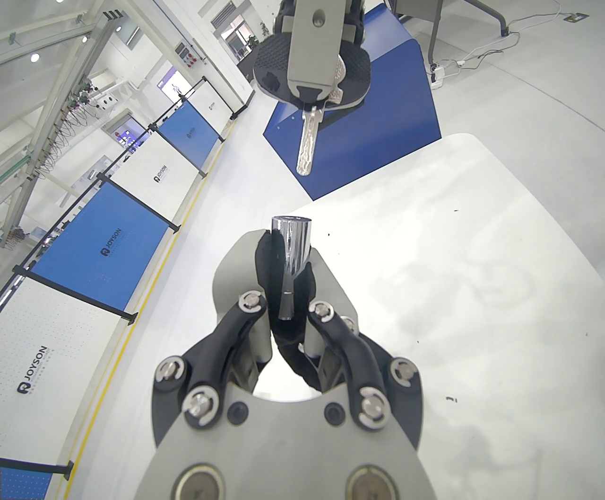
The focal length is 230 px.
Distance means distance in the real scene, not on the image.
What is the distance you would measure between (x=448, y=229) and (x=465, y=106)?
5.323ft

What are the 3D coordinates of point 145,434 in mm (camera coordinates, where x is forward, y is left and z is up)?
(1431, 968, -1211)

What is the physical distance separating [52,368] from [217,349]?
3.317m

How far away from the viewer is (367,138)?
58.4cm

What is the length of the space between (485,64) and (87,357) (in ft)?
14.987

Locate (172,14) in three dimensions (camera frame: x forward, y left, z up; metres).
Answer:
(3.924, 2.229, 4.566)

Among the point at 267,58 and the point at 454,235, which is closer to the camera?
the point at 267,58

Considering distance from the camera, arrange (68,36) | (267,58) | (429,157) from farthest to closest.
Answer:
(68,36), (429,157), (267,58)

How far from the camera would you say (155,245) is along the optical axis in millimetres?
3189

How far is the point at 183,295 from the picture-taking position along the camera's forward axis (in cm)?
219.1

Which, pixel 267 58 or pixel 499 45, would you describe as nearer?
pixel 267 58

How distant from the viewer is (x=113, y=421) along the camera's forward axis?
1.756 m

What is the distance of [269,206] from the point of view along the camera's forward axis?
2.118 metres

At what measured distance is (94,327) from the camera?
2.512 metres

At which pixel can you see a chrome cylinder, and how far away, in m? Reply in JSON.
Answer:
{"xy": [290, 252], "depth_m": 0.103}

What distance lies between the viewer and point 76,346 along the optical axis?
2.324m

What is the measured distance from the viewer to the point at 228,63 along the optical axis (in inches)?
198.66

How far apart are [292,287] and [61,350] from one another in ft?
10.932

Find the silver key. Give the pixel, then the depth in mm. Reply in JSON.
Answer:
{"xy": [308, 146], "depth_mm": 117}
